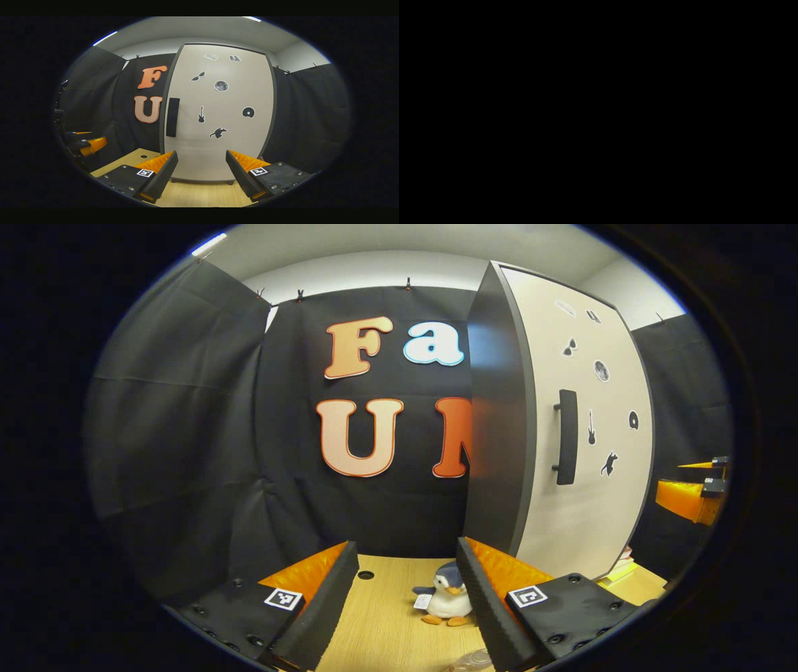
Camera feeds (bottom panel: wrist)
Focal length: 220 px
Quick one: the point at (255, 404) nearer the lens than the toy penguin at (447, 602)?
Nope.
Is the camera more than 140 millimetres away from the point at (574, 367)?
Yep.
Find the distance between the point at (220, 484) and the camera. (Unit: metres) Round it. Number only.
0.56
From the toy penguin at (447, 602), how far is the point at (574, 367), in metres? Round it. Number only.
0.60
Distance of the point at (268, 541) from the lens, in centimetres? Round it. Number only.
70
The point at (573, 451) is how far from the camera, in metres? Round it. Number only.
0.22
